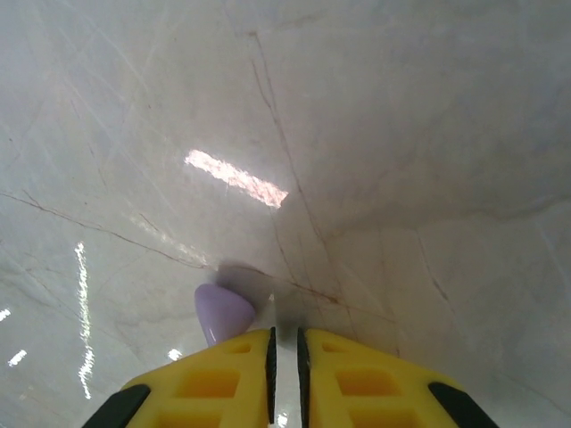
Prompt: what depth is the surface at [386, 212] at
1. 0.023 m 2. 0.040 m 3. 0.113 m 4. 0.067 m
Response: 4

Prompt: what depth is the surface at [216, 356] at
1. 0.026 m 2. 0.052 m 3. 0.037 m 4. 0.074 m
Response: 4

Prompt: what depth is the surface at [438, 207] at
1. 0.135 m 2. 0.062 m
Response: 2

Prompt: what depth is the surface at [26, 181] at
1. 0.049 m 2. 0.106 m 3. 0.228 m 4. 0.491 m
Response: 2

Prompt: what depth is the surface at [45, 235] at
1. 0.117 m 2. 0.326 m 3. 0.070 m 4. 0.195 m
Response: 1

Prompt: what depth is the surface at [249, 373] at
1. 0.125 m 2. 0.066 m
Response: 2

